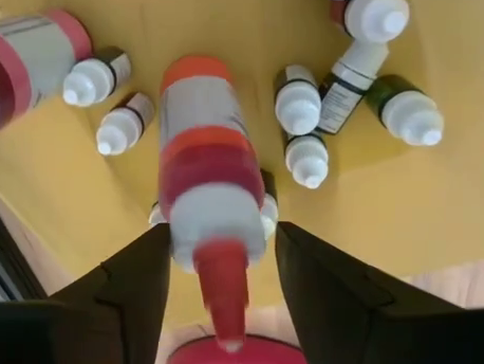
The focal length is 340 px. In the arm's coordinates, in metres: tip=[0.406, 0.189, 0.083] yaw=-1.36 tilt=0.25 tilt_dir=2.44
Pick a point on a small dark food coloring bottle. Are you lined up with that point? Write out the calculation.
Small dark food coloring bottle: at (407, 111)
Going straight down, the gripper lands at: (226, 239)
Error right in the picture ~ 0.059 m
Error up in the picture ~ 0.031 m
Picture right, in the arm's axes = (cos(yaw), sin(yaw)) = (cos(-1.36), sin(-1.36)) = (0.209, -0.978)
Picture up, in the arm's axes = (-sin(yaw), cos(yaw)) = (0.978, 0.209)
Move = error right * picture right + error up * picture up = 0.059 * (0.209, -0.978) + 0.031 * (0.978, 0.209) = (0.043, -0.051) m
Goal = tip + move = (0.406, 0.189) + (0.043, -0.051) = (0.449, 0.138) m
Length of the move = sqrt(0.043**2 + (-0.051)**2) = 0.067 m
Lined up (within 0.02 m)? 0.067 >= 0.02, so no
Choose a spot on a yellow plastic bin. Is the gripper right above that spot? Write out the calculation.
Yellow plastic bin: at (423, 208)
Going straight down, the gripper lands at: (226, 239)
Error right in the picture ~ 0.099 m
Error up in the picture ~ -0.035 m (measured in the arm's xy plane; from this camera angle, the point appears above the landing spot)
Picture right, in the arm's axes = (cos(yaw), sin(yaw)) = (cos(-1.36), sin(-1.36)) = (0.209, -0.978)
Picture up, in the arm's axes = (-sin(yaw), cos(yaw)) = (0.978, 0.209)
Move = error right * picture right + error up * picture up = 0.099 * (0.209, -0.978) + (-0.035) * (0.978, 0.209) = (-0.014, -0.104) m
Goal = tip + move = (0.406, 0.189) + (-0.014, -0.104) = (0.392, 0.085) m
Length of the move = sqrt((-0.014)**2 + (-0.104)**2) = 0.105 m
Lined up (within 0.02 m)? 0.105 >= 0.02, so no
